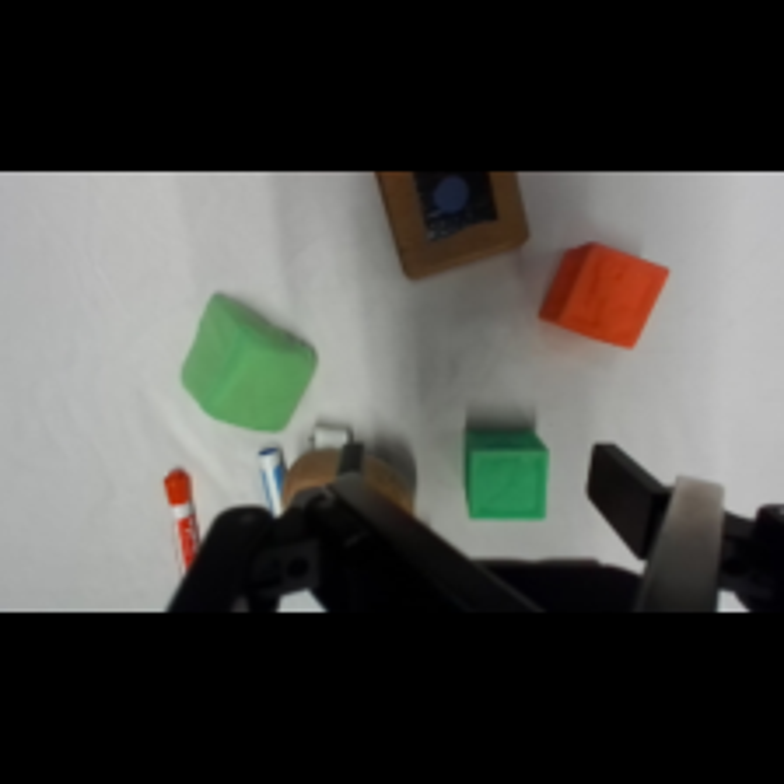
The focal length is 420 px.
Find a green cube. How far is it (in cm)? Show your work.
Location: (239, 369)
Endpoints: (193, 344), (299, 397)
Apparent size = sqrt((299 - 193)^2 + (397 - 344)^2) = 119 px
Real size: about 9.1 cm
Depth = focal length * real size / apparent size = 420 * 9.1 / 119 = 32.1 cm
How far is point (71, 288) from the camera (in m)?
0.350
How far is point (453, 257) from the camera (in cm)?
29.1
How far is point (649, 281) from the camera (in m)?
0.272
